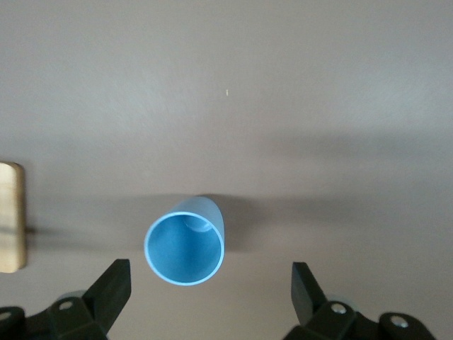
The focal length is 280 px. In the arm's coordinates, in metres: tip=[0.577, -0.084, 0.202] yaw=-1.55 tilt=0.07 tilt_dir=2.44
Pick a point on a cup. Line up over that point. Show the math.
Cup: at (185, 250)
Spot straight below the gripper: (228, 197)
Gap right in the image ≈ -0.051 m
Gap up in the image ≈ -0.056 m
Image right, in the arm's axes = (cos(yaw), sin(yaw)) = (cos(-1.55), sin(-1.55)) = (0.021, -1.000)
Image up, in the arm's axes = (-sin(yaw), cos(yaw)) = (1.000, 0.021)
Move = gap right × image right + gap up × image up = -0.051 × (0.021, -1.000) + (-0.056) × (1.000, 0.021) = (-0.057, 0.050) m
Goal = tip + move = (0.577, -0.084) + (-0.057, 0.050) = (0.520, -0.034) m
Distance to move = √((-0.057)² + 0.050²) = 0.076 m
Lined up already (within 0.02 m)? 0.076 ≥ 0.02, so no
